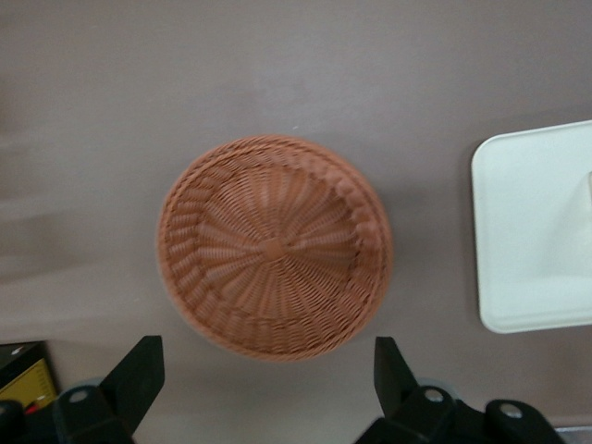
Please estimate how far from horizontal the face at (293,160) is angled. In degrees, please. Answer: 63
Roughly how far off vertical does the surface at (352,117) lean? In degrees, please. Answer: 90
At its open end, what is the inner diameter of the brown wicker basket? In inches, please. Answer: 10.8
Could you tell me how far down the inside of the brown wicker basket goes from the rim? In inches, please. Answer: 1.8
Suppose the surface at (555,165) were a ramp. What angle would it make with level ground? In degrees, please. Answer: 0
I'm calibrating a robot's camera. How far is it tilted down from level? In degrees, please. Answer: 76
